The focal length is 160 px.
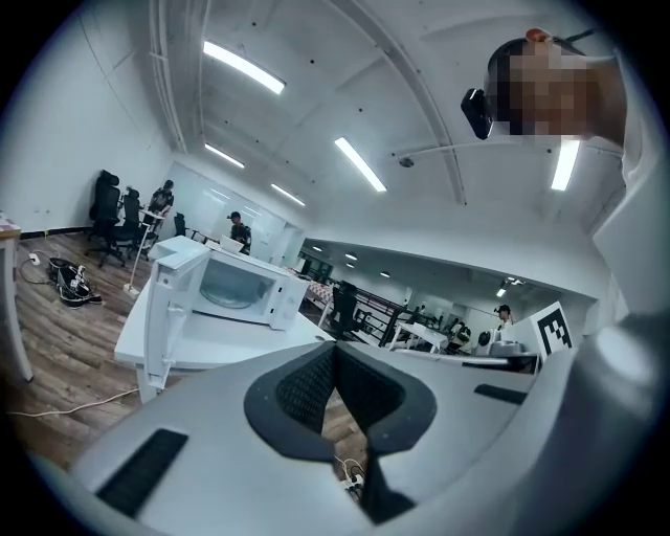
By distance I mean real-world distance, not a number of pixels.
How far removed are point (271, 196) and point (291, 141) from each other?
2342 millimetres

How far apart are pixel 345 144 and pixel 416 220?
91.22 inches

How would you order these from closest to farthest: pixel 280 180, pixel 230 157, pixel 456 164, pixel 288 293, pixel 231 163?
1. pixel 288 293
2. pixel 456 164
3. pixel 230 157
4. pixel 231 163
5. pixel 280 180

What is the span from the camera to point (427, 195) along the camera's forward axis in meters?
3.208

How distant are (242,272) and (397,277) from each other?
207.39 inches

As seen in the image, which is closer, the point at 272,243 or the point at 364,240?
the point at 364,240

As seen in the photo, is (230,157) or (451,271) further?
(451,271)

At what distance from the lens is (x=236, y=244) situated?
57.0 centimetres

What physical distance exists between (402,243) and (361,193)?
2.142 m

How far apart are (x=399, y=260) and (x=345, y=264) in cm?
199.8

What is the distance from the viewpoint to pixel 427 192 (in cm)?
322.1

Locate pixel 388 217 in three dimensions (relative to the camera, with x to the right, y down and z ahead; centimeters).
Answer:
(141.8, -122.9, 384.3)

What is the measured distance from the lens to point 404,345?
3.743m

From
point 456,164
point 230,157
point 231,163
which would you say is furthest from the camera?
point 231,163

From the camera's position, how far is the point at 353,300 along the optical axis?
2.350m

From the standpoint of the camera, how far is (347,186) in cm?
457.2

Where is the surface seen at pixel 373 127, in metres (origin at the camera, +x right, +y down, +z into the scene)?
(0.708, -2.467, 2.255)

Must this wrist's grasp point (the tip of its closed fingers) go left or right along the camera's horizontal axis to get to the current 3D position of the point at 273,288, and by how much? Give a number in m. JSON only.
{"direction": "left", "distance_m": 0.266}

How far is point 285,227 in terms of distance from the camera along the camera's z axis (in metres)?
5.940

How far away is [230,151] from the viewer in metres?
3.862

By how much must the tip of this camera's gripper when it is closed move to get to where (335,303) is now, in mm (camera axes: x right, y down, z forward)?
(24, 584, 2486)

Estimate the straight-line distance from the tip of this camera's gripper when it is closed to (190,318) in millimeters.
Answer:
609

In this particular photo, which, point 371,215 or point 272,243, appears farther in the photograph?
point 272,243

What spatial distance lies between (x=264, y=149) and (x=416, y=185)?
174.88 inches

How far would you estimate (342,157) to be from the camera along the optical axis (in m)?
3.416

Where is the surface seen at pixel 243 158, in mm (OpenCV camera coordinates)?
(-3015, -3570, 4289)

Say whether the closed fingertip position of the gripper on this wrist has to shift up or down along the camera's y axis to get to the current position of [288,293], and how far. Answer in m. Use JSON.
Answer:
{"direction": "down", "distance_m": 0.071}
